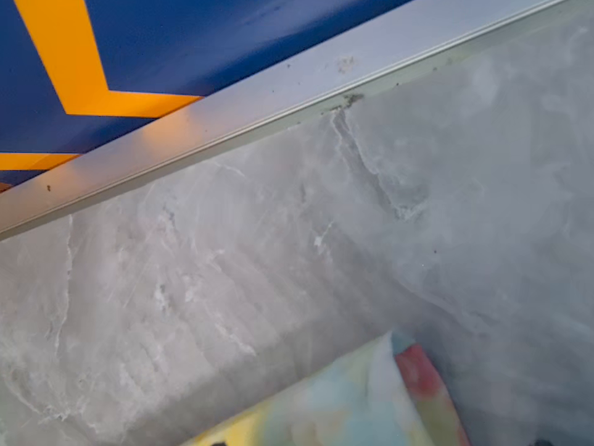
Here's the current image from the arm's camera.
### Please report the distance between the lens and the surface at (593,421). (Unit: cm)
8.3

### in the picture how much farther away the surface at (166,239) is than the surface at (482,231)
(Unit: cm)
6.3

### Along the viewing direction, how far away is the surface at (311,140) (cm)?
13.7

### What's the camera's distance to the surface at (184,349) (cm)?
15.3

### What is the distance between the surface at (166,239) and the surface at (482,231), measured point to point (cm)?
11.4

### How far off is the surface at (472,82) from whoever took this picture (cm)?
11.0

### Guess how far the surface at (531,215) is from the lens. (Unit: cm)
9.6

